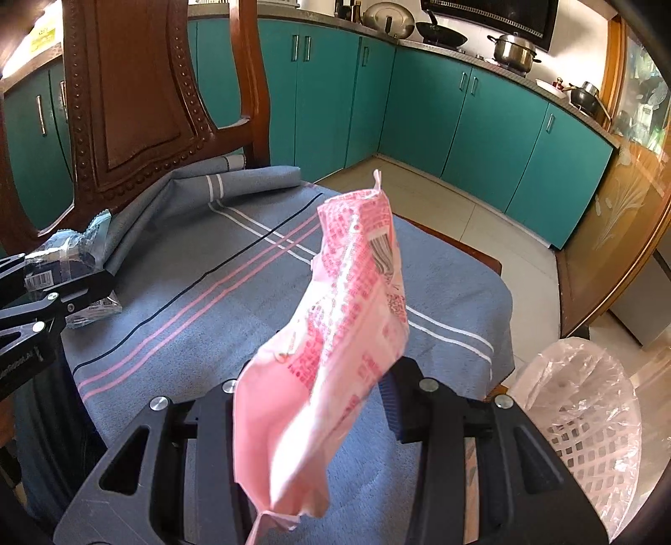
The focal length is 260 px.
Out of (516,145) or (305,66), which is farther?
(516,145)

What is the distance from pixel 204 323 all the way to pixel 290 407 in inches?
6.49

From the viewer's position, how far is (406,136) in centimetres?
127.8

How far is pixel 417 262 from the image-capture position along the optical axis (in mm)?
260

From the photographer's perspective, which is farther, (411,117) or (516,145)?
(411,117)

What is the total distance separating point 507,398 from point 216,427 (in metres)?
0.091

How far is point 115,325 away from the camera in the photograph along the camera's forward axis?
0.181m

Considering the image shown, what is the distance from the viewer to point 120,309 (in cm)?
19.3

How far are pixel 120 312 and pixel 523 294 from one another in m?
1.206

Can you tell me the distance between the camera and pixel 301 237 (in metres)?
0.284

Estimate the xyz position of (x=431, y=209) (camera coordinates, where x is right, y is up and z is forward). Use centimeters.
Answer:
(48.1, 30.4, 116.2)

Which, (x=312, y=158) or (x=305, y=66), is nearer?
(x=305, y=66)

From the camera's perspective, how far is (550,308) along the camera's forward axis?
81.4 cm

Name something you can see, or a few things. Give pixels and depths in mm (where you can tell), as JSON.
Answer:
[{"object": "white lattice waste basket", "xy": [587, 427]}, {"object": "pink printed packet", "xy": [335, 335], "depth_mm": 76}]

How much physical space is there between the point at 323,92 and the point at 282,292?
92.0 centimetres

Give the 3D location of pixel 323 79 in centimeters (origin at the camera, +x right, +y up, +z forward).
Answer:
(-3.2, 72.4, 77.2)

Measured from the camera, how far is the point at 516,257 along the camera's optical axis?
1.007 metres

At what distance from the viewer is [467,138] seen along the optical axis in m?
1.077
